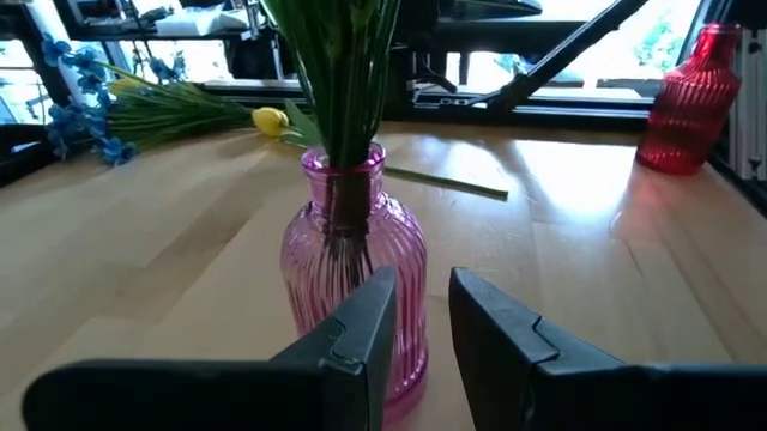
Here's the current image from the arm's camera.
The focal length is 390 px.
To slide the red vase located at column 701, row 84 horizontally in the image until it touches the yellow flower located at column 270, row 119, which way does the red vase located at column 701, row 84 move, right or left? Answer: left
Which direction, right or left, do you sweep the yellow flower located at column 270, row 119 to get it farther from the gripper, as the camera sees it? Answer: left
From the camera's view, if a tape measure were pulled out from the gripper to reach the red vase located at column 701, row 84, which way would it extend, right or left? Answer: right
